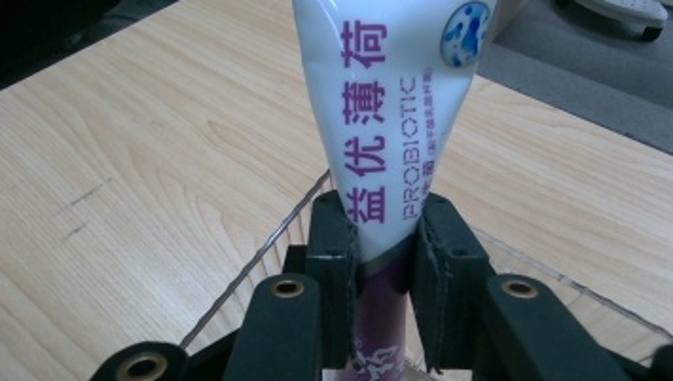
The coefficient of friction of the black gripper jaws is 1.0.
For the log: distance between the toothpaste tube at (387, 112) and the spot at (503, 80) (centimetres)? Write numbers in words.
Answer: One hundred thirty-seven centimetres.
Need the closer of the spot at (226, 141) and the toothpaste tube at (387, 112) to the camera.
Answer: The toothpaste tube at (387, 112).
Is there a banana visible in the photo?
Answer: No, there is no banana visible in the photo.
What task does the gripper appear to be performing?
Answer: The gripper appears to be holding a tube above or within a wire basket, either picking it up or putting it down.
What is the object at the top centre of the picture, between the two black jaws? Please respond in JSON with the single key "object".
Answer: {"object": "toothpaste tube"}
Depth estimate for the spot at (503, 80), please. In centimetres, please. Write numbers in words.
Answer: One hundred thirty-one centimetres.
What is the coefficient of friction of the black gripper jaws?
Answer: The coefficient of friction of the black gripper jaws is 1.0.
